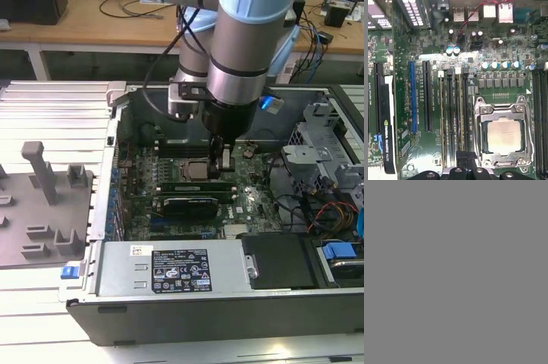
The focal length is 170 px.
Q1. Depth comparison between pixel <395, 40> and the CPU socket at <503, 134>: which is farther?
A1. the CPU socket at <503, 134>

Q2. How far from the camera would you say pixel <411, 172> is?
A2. 21.4cm

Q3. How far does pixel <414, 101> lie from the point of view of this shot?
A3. 21.7cm

